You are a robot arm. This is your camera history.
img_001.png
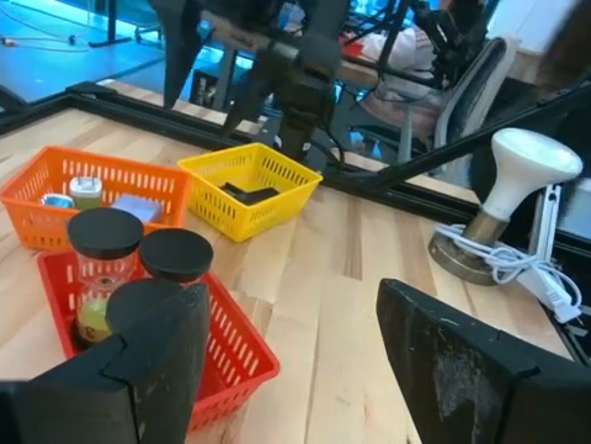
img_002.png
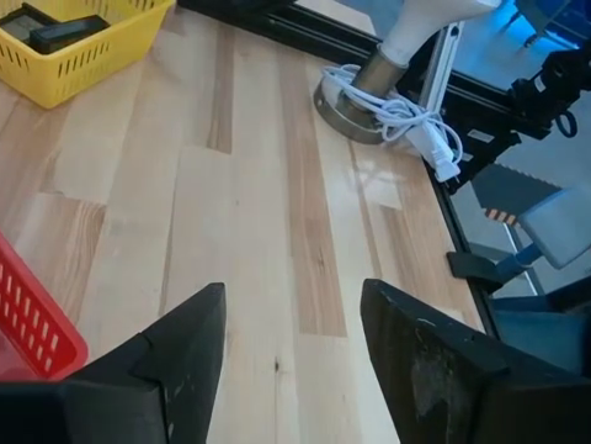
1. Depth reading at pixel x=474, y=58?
304.8 cm
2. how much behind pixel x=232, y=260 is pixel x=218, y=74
11.8 cm
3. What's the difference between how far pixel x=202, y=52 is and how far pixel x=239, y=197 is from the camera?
9.1 cm
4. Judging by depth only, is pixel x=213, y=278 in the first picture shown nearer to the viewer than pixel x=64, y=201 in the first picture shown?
yes
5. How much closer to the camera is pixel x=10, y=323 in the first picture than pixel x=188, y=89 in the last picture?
9.0 cm
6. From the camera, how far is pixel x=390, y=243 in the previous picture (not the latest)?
53.7 cm
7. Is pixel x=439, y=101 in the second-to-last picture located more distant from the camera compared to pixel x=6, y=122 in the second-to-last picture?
yes
